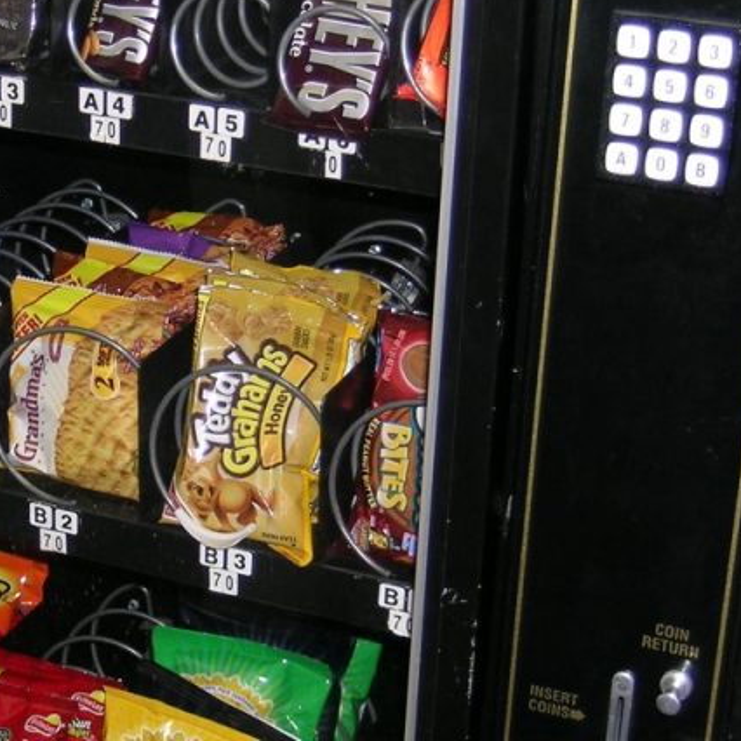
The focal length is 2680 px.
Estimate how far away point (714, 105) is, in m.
1.276
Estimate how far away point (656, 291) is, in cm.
131.3
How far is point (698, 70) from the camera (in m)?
1.273
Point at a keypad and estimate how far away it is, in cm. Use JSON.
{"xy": [672, 101], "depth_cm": 128.2}
